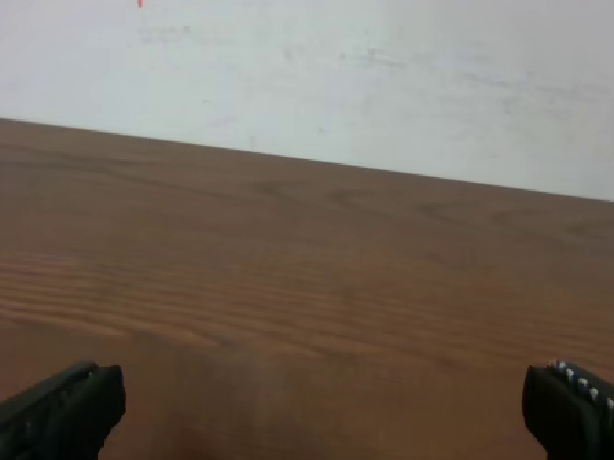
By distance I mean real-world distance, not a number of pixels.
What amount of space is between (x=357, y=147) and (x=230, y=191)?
0.197 metres

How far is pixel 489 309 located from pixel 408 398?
0.140 metres

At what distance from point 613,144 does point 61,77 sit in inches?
29.29

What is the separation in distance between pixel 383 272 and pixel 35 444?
37.3 cm

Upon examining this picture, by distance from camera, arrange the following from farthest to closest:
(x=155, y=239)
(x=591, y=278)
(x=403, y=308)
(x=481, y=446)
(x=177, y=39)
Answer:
(x=177, y=39), (x=591, y=278), (x=155, y=239), (x=403, y=308), (x=481, y=446)

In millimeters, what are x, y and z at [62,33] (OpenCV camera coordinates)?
(-290, -233, 538)

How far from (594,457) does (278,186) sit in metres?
0.489

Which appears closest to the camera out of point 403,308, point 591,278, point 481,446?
point 481,446

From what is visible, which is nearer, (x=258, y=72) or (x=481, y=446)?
(x=481, y=446)

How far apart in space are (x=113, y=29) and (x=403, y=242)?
1.378 feet

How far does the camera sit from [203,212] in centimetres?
47.2

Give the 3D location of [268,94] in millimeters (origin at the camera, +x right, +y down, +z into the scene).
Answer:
(-49, -174, 574)

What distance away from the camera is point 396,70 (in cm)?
55.8

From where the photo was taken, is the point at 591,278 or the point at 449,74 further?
the point at 449,74

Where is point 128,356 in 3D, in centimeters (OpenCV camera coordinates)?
(-12.0, 8.5, 30.4)

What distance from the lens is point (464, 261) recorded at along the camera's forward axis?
1.508ft

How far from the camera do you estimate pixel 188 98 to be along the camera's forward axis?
0.577 metres

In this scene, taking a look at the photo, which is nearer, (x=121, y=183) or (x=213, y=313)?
(x=213, y=313)

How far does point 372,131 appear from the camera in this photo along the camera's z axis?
599 millimetres

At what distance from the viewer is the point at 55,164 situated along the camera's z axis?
513mm

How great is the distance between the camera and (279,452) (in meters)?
0.259

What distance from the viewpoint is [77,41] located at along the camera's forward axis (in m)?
0.542

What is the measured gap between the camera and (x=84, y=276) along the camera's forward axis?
0.364 m
